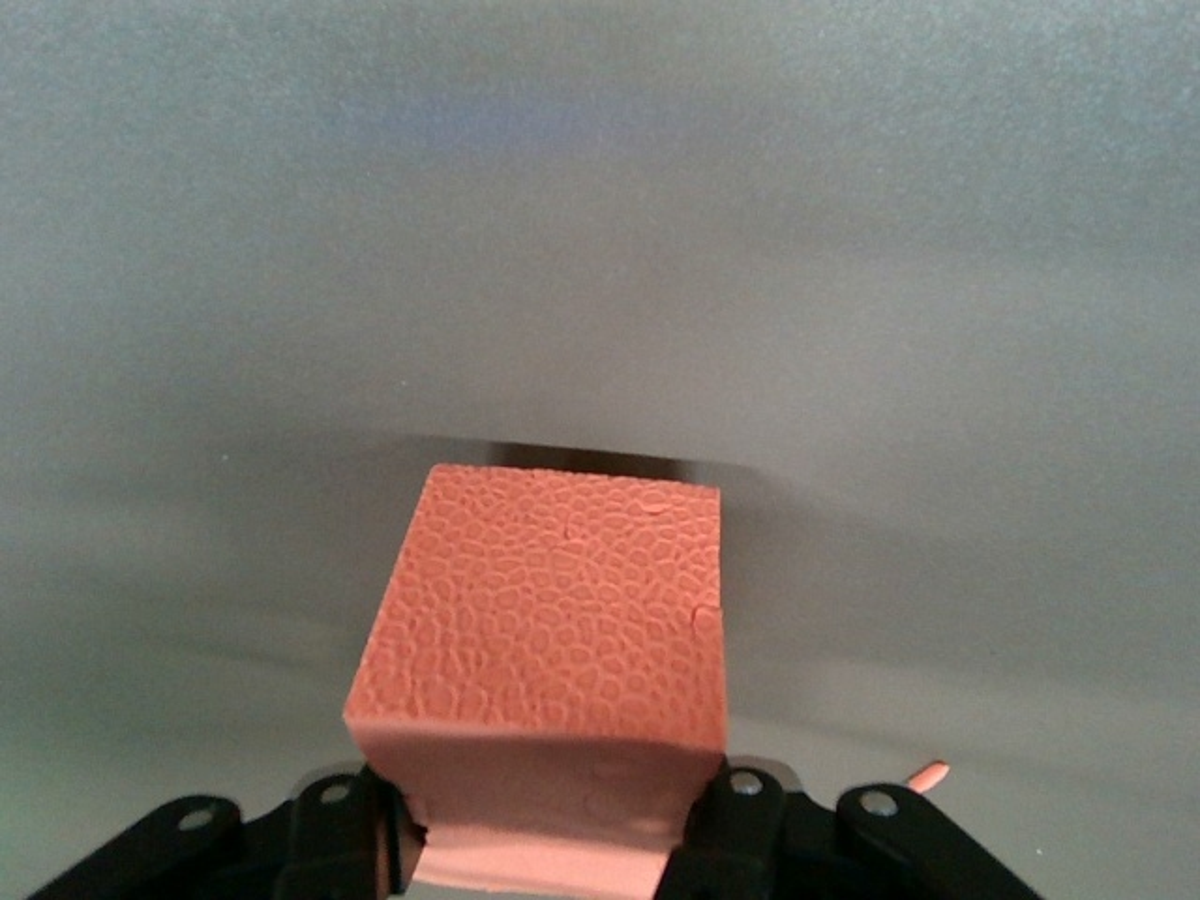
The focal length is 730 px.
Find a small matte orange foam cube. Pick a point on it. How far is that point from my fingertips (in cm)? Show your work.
Where the fingertips would meet: at (556, 717), depth ~ 16.4 cm
Small matte orange foam cube: at (539, 689), depth ~ 11.0 cm
Ahead = object depth - fingertip depth = 11.0 - 16.4 = -5.4 cm
Right of the fingertips ~ 0.1 cm
Down from the fingertips ~ -2.4 cm
Straight-line distance = sqrt(ahead**2 + right**2 + down**2) = sqrt((-5.4)**2 + 0.1**2 + (-2.4)**2) = 5.9 cm
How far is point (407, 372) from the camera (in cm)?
16.0
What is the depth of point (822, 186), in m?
0.13
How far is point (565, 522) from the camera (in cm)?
13.5
